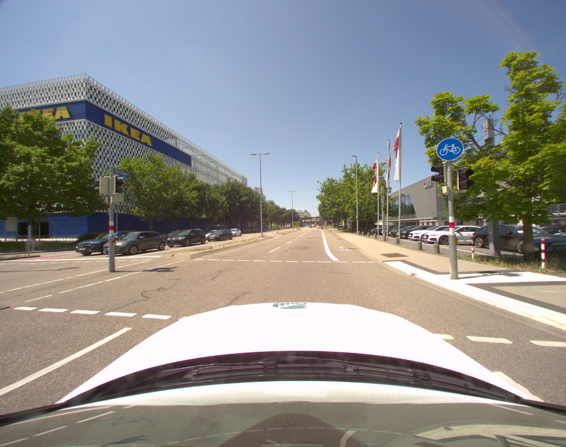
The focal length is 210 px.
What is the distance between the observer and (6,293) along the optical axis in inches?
200

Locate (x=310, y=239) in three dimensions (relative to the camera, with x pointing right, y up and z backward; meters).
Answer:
(2.68, -1.91, -23.86)

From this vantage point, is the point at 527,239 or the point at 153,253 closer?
the point at 527,239

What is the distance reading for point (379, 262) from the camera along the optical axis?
850 centimetres

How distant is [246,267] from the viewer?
7676 millimetres

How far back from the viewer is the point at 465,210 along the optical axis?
25.6ft

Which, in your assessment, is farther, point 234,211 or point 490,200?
point 234,211

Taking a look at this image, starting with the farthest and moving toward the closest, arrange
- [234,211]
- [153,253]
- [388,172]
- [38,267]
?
[234,211] > [388,172] > [153,253] > [38,267]

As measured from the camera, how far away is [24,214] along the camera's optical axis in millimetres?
23134

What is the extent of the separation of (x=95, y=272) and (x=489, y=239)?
15729 mm

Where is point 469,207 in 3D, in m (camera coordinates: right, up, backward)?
(6.68, 0.52, -7.73)

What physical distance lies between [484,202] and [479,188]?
1287 mm

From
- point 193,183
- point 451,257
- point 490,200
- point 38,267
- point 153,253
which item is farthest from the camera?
point 193,183

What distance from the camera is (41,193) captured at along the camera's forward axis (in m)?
21.5

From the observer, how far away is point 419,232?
17.7 m

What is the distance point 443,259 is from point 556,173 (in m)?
4.06

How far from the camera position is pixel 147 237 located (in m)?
14.9

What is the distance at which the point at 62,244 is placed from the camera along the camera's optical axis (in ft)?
92.0

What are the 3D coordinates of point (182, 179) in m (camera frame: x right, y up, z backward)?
(-20.19, 8.09, -40.83)

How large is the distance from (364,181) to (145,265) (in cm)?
3355

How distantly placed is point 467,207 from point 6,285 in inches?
582

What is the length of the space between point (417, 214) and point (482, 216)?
2112 inches
